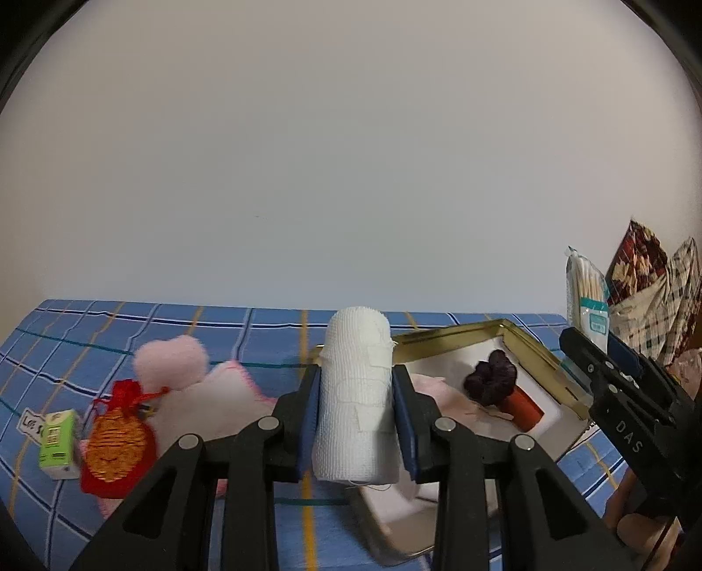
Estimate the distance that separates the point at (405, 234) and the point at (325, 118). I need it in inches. around 7.4 in
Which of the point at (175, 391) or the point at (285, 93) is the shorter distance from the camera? the point at (175, 391)
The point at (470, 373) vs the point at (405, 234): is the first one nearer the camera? yes
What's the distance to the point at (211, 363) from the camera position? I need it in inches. around 10.4 in
